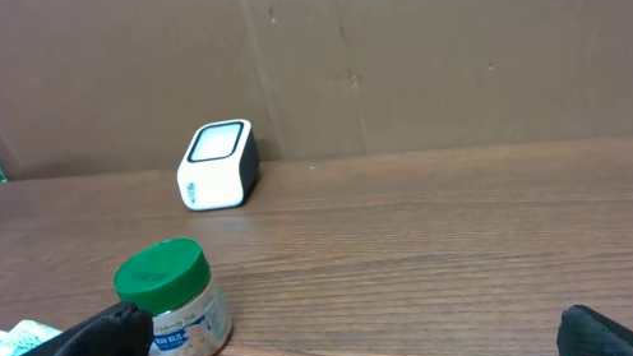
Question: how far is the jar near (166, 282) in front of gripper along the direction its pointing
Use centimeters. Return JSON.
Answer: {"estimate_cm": 16.2}

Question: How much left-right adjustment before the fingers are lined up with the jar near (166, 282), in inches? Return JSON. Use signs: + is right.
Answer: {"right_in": -5.5}

